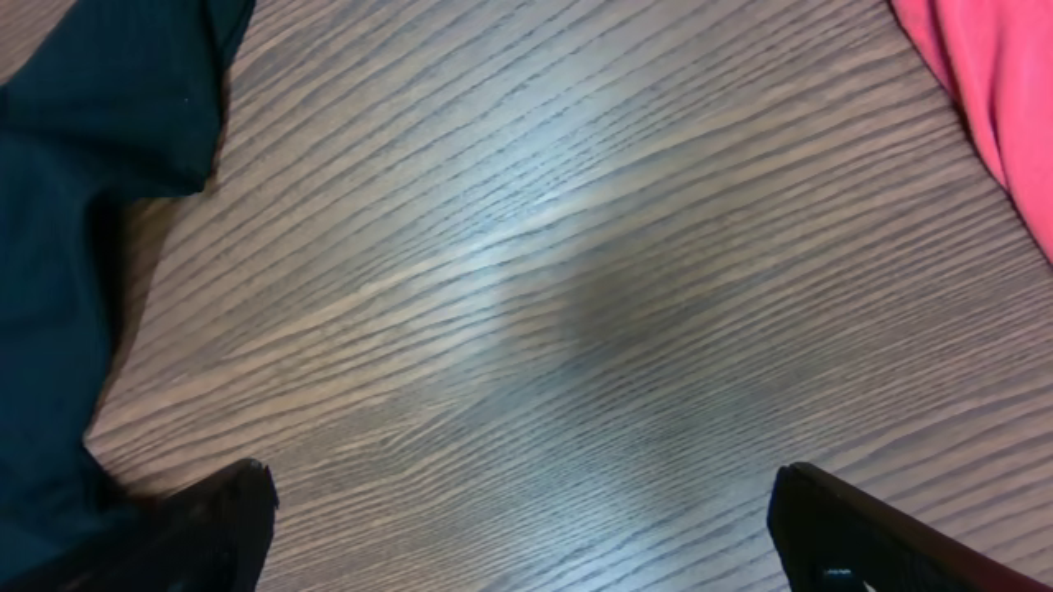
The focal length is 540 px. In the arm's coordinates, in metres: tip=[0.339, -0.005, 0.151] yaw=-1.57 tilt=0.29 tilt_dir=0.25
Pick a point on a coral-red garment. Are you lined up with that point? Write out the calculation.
Coral-red garment: at (988, 66)
Spot straight below the gripper: (549, 319)
Error right in the picture ≈ 0.176 m
Error up in the picture ≈ 0.108 m
Picture right, in the arm's axes = (cos(yaw), sin(yaw)) = (cos(-1.57), sin(-1.57)) = (0.001, -1.000)
Picture up, in the arm's axes = (-sin(yaw), cos(yaw)) = (1.000, 0.001)
Move = error right × picture right + error up × picture up = 0.176 × (0.001, -1.000) + 0.108 × (1.000, 0.001) = (0.108, -0.176) m
New position = tip + move = (0.339, -0.005) + (0.108, -0.176) = (0.447, -0.181) m
Distance to move = √(0.108² + (-0.176)²) = 0.206 m
Lined up (within 0.02 m)? 0.206 ≥ 0.02, so no
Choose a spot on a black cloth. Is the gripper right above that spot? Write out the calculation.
Black cloth: at (83, 114)
Spot straight below the gripper: (549, 319)
Error right in the picture ≈ -0.231 m
Error up in the picture ≈ 0.098 m
Picture right, in the arm's axes = (cos(yaw), sin(yaw)) = (cos(-1.57), sin(-1.57)) = (0.001, -1.000)
Picture up, in the arm's axes = (-sin(yaw), cos(yaw)) = (1.000, 0.001)
Move = error right × picture right + error up × picture up = -0.231 × (0.001, -1.000) + 0.098 × (1.000, 0.001) = (0.098, 0.231) m
New position = tip + move = (0.339, -0.005) + (0.098, 0.231) = (0.437, 0.226) m
Distance to move = √(0.098² + 0.231²) = 0.251 m
Lined up (within 0.02 m)? 0.251 ≥ 0.02, so no
